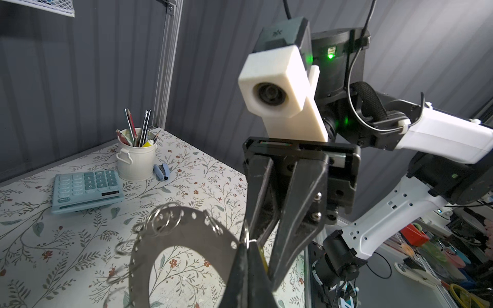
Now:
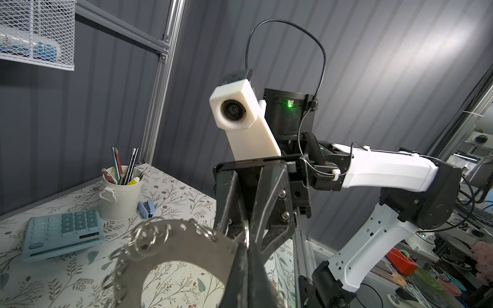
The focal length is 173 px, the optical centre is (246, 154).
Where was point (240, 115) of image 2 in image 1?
moved
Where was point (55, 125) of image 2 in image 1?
[66, 84]
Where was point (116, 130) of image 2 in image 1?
[127, 91]
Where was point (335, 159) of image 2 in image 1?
moved
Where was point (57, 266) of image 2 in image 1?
[84, 218]
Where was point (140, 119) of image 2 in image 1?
[151, 81]
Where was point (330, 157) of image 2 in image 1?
moved
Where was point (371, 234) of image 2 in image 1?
[394, 207]
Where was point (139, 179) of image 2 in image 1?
[153, 141]
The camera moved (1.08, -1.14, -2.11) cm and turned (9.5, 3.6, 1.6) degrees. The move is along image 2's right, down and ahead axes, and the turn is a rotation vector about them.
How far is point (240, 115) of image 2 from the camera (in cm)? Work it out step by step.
Same point in image 1: it moved, so can't triangulate
Depth ≈ 14.7 cm
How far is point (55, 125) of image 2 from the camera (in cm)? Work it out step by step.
Same point in image 1: (66, 84)
Lens distortion: small
Corrected for the turn = (66, 84) rotated by (-9.5, -3.6, -1.6) degrees = (50, 117)
Parallax in y = 117 - 125 = -8 px, too small to triangulate
Depth ≈ 43.4 cm
